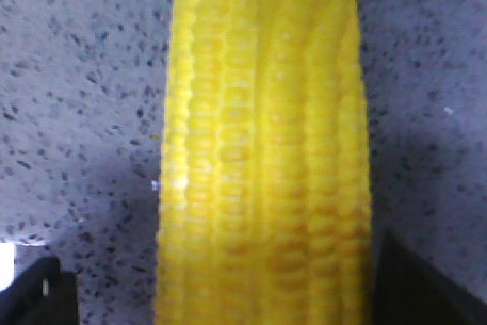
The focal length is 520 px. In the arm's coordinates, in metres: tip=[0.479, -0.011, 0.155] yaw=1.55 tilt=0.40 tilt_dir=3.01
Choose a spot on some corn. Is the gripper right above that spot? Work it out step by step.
Corn: at (262, 324)
Going straight down, the gripper lands at: (226, 291)
Offset right in the image ≈ 0.007 m
Offset up in the image ≈ -0.004 m
Image right, in the arm's axes = (cos(yaw), sin(yaw)) = (cos(1.55), sin(1.55)) = (0.021, 1.000)
Image up, in the arm's axes = (-sin(yaw), cos(yaw)) = (-1.000, 0.021)
Move = offset right × image right + offset up × image up = 0.007 × (0.021, 1.000) + (-0.004) × (-1.000, 0.021) = (0.004, 0.007) m
Target = tip + move = (0.479, -0.011) + (0.004, 0.007) = (0.483, -0.004) m
Distance to move = √(0.004² + 0.007²) = 0.008 m
Lined up (within 0.02 m)? 0.008 < 0.02, so yes
